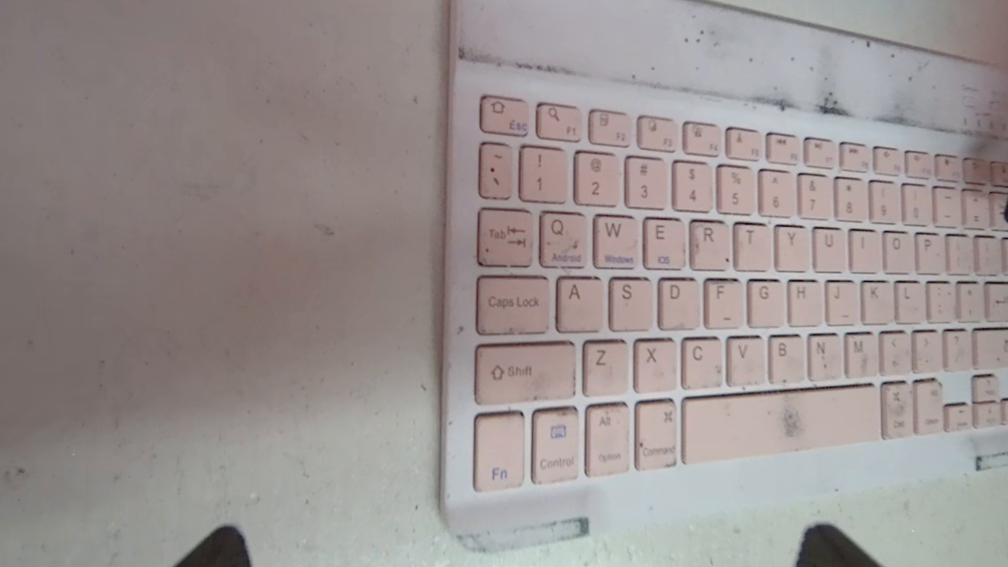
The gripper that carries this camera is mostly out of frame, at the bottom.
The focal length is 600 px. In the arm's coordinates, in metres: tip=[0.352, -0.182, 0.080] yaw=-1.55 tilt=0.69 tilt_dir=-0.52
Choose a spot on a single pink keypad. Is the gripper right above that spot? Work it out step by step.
Single pink keypad: at (737, 293)
Spot straight below the gripper: (423, 459)
Gap right in the image ≈ 0.103 m
Gap up in the image ≈ 0.040 m
Image right, in the arm's axes = (cos(yaw), sin(yaw)) = (cos(-1.55), sin(-1.55)) = (0.021, -1.000)
Image up, in the arm's axes = (-sin(yaw), cos(yaw)) = (1.000, 0.021)
Move = gap right × image right + gap up × image up = 0.103 × (0.021, -1.000) + 0.040 × (1.000, 0.021) = (0.042, -0.102) m
Goal = tip + move = (0.352, -0.182) + (0.042, -0.102) = (0.394, -0.284) m
Distance to move = √(0.042² + (-0.102)²) = 0.110 m
Lined up (within 0.02 m)? 0.110 ≥ 0.02, so no
